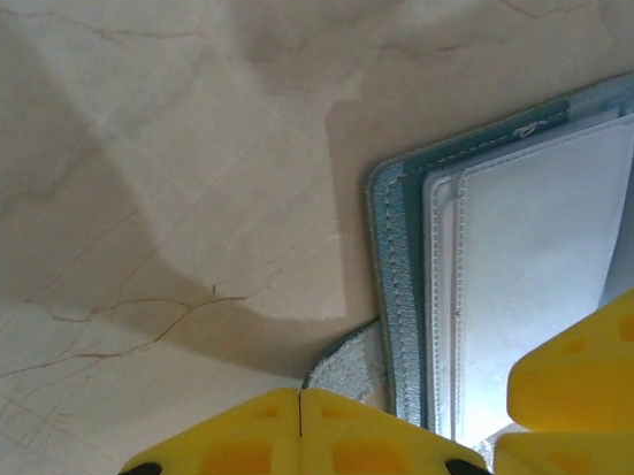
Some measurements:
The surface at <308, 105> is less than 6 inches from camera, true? Yes
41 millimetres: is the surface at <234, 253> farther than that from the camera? Yes
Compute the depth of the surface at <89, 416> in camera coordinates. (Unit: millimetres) Maybe 87 millimetres.
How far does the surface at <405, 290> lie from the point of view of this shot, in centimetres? Roughly 10.9 centimetres from the viewpoint.
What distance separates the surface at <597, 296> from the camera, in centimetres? Roughly 14.8 centimetres.
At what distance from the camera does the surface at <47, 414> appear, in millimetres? It's 83 millimetres away.
